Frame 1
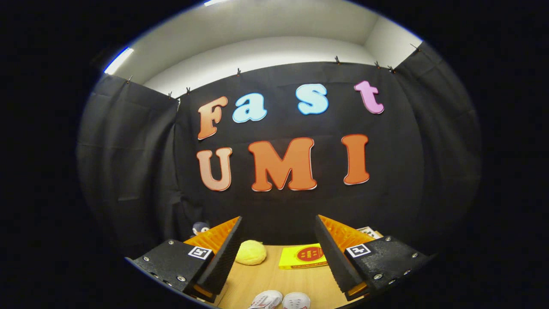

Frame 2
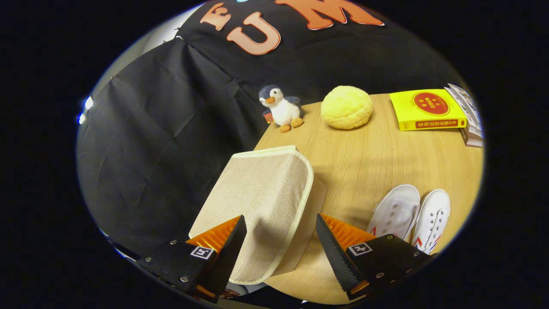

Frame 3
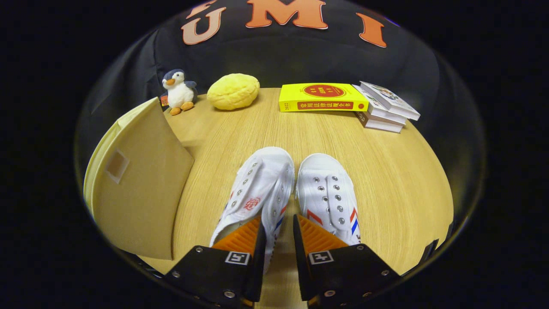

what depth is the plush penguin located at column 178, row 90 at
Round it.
0.37 m.

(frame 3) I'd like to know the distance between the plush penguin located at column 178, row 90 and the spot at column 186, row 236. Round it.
0.55 m.

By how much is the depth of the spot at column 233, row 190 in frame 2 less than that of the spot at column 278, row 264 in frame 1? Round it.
0.23 m.

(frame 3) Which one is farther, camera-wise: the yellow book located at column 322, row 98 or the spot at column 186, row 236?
The yellow book located at column 322, row 98.

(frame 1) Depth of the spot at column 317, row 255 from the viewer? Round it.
0.45 m.

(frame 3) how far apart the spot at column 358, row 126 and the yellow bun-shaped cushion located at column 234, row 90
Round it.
0.37 m.

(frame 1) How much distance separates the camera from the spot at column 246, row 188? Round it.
0.80 m.

